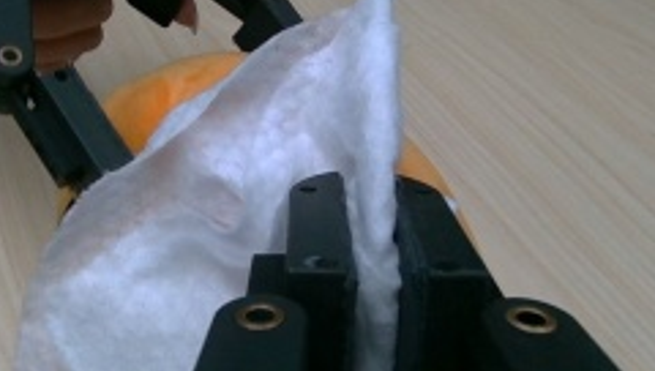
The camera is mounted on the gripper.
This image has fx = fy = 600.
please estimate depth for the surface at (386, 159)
About 10.0 centimeters

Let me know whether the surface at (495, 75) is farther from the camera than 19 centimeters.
Yep

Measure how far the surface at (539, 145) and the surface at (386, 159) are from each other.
About 24.9 centimeters

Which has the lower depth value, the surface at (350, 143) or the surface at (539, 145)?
The surface at (350, 143)

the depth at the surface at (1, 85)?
About 13.5 centimeters

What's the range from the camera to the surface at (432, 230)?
About 8.5 centimeters

